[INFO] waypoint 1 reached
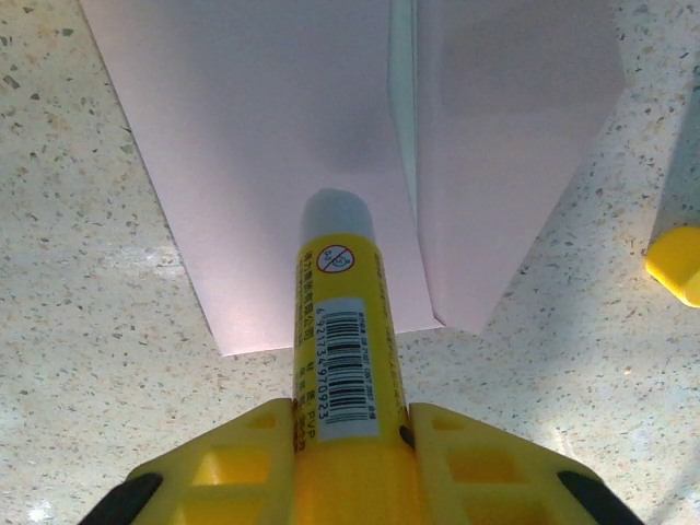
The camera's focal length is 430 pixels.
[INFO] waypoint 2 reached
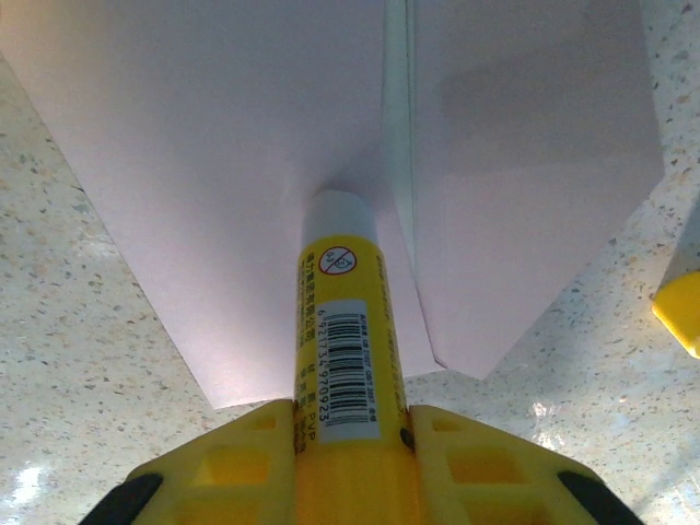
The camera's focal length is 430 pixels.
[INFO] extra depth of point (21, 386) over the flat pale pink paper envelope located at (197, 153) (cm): 5.9
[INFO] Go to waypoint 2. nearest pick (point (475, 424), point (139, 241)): point (475, 424)
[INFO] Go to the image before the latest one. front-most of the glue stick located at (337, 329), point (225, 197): glue stick located at (337, 329)
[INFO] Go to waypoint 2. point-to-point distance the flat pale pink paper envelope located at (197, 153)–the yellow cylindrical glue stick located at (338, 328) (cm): 7.3
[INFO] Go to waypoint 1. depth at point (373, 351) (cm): 8.9
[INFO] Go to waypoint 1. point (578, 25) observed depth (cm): 14.0
